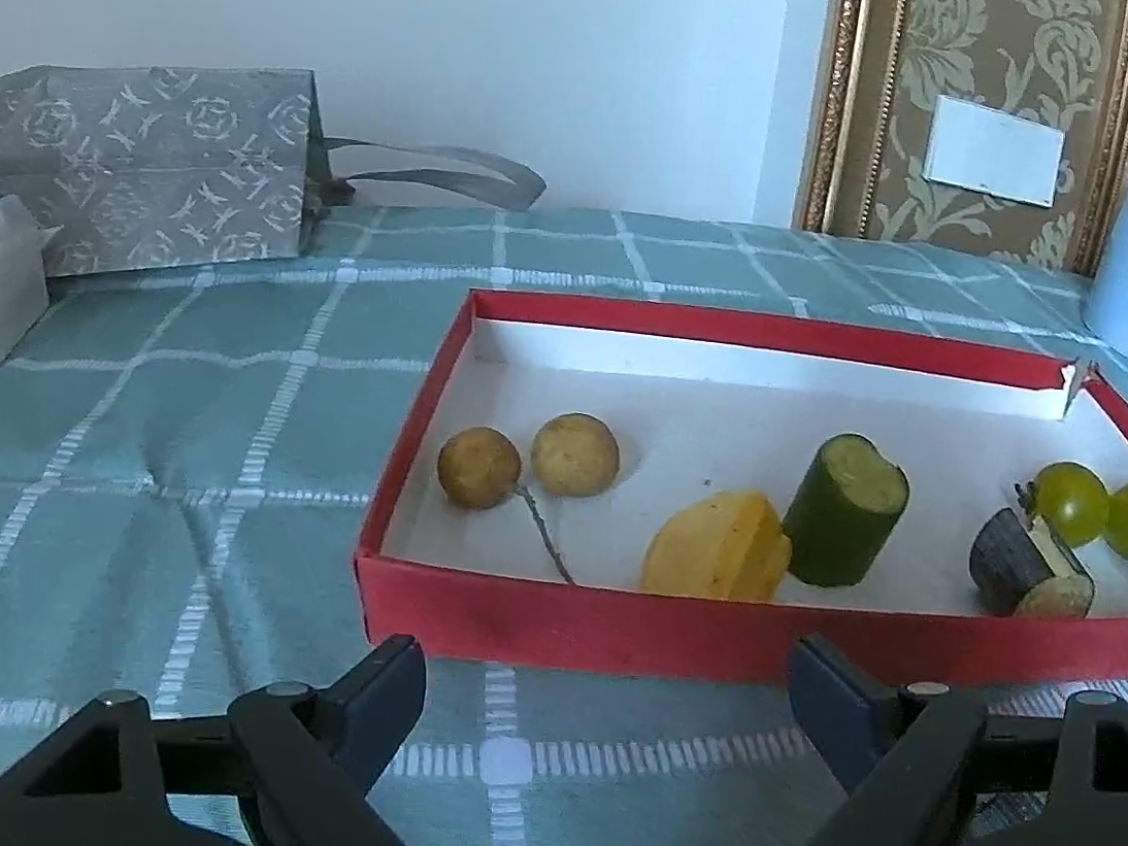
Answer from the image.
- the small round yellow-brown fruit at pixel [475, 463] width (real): 0.03 m
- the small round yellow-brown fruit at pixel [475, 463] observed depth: 0.24 m
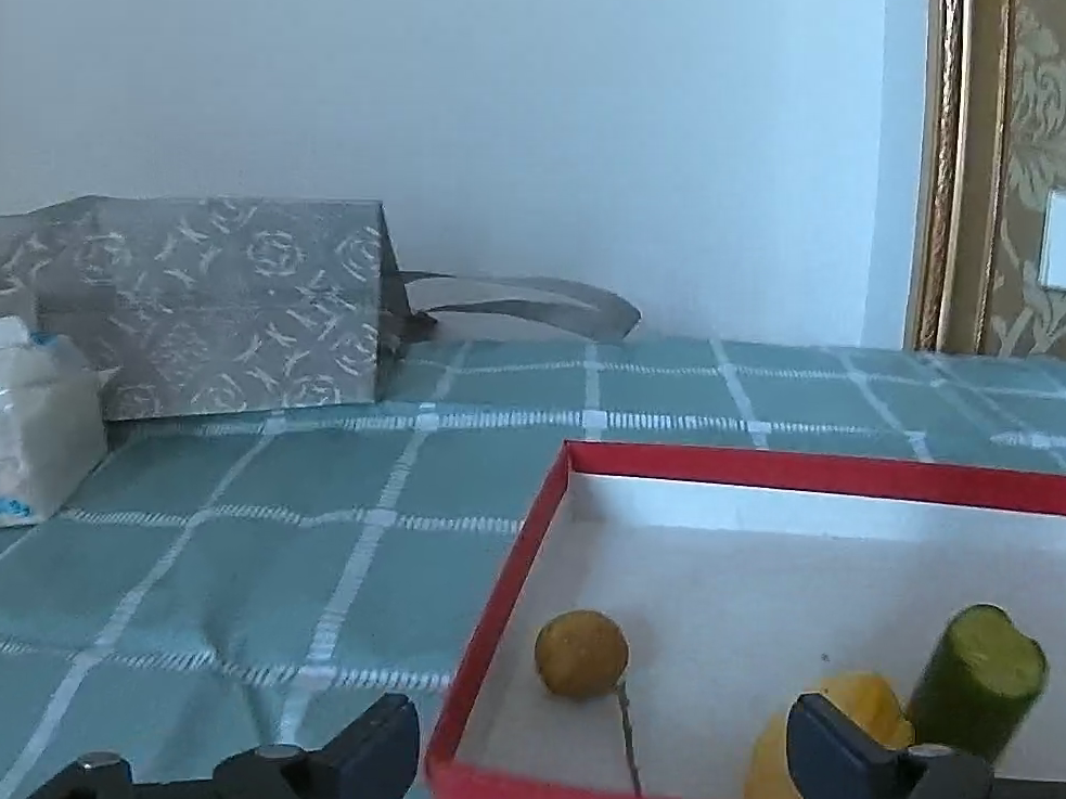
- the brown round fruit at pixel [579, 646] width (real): 0.03 m
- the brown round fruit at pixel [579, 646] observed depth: 0.23 m
